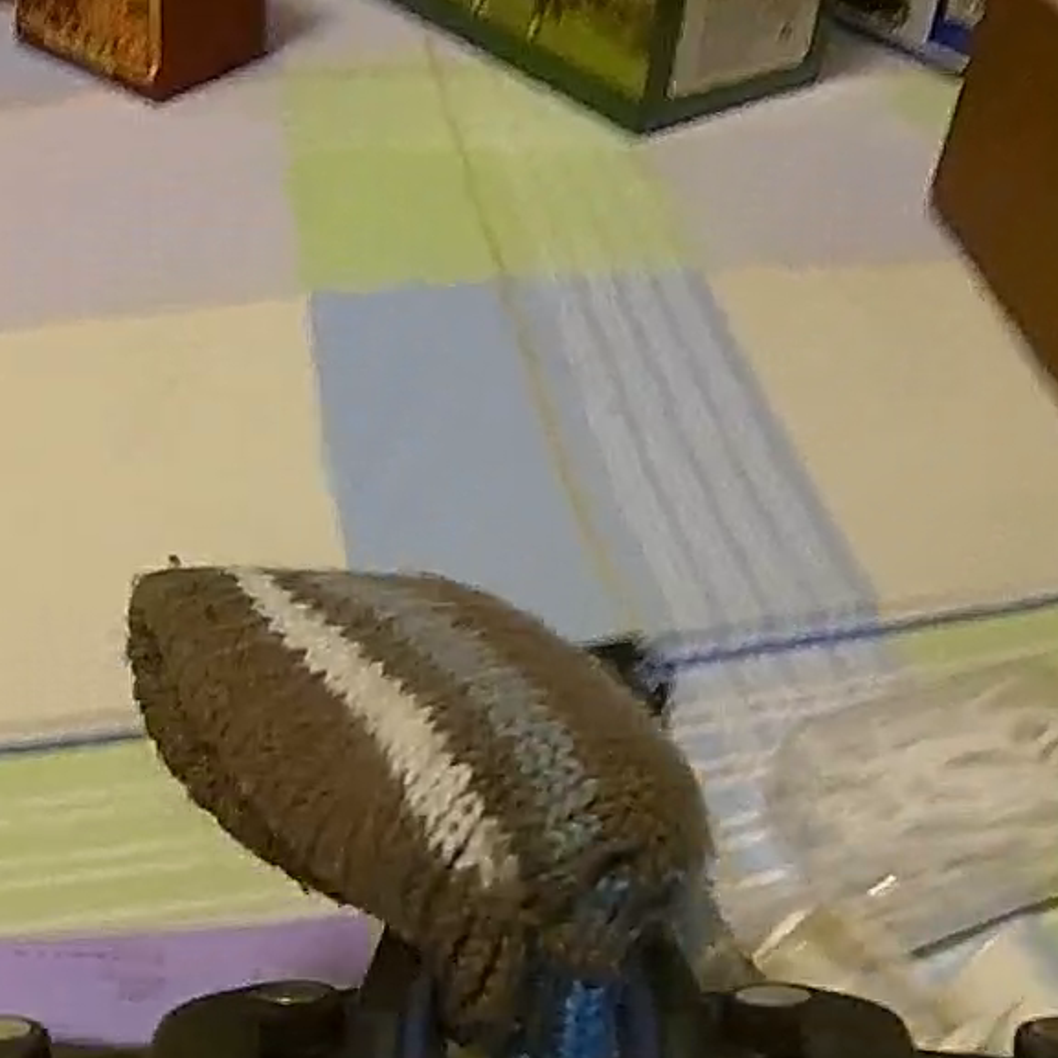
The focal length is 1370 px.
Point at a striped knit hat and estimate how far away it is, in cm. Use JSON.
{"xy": [405, 748], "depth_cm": 11.4}
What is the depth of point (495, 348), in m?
0.443
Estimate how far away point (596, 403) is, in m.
0.428
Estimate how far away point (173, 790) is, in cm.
31.5
